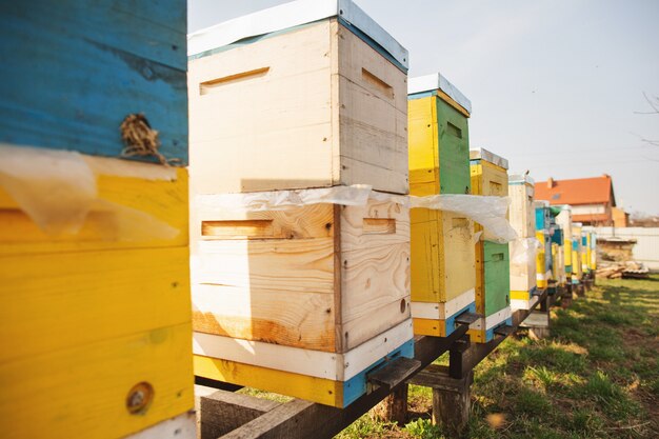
Question: Compute the real length of the wooden beehive box at <439, 227>. I need it in m.
Answer: Around 0.81 m.

Question: The hive lid at <438, 84> — depth? I need it in m.
Answer: Around 1.54 m.

